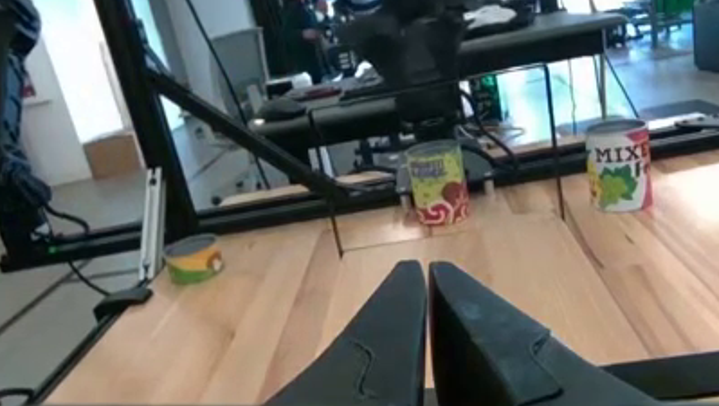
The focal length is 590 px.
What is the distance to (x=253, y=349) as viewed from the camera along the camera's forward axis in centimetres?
50.6

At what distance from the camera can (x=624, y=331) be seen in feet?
1.363

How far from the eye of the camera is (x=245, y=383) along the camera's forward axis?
459 millimetres

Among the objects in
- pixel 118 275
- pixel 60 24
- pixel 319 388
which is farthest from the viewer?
pixel 60 24

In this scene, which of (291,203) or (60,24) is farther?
(60,24)

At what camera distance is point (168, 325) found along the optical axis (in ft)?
1.913

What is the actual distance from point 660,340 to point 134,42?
0.651 m

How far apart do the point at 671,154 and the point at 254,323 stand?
55.1 centimetres

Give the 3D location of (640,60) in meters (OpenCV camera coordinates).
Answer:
(2.591, -1.311, 5.251)

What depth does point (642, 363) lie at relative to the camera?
14.86 inches

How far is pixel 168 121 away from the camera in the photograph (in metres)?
0.785

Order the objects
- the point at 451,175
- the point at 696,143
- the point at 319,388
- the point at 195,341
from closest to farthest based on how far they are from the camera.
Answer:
1. the point at 319,388
2. the point at 195,341
3. the point at 451,175
4. the point at 696,143

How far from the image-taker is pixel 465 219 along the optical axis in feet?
2.213

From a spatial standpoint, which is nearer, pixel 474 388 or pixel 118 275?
pixel 474 388

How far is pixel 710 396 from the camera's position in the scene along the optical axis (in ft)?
1.114

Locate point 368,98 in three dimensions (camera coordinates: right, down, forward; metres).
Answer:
(0.018, -0.204, 1.138)

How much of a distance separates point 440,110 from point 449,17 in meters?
0.153

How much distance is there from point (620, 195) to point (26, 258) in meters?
0.789

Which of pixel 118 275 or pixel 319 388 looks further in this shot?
pixel 118 275

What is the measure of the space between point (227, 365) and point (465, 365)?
44.5 cm

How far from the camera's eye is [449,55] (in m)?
0.621

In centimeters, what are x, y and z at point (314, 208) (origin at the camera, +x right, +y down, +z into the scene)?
(-6.0, 0.7, 79.1)

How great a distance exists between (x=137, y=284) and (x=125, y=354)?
0.542 feet
